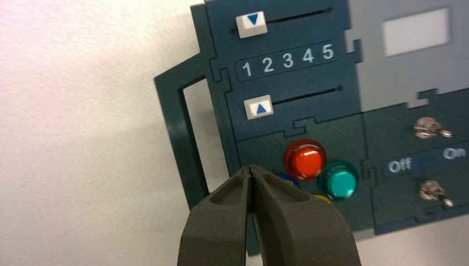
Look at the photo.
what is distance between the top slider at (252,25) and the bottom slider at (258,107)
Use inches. 2.1 in.
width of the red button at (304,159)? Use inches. 1.3 in.
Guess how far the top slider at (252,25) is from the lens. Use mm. 154 mm.
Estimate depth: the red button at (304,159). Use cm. 17.8 cm.
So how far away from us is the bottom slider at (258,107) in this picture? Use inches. 6.6 in.
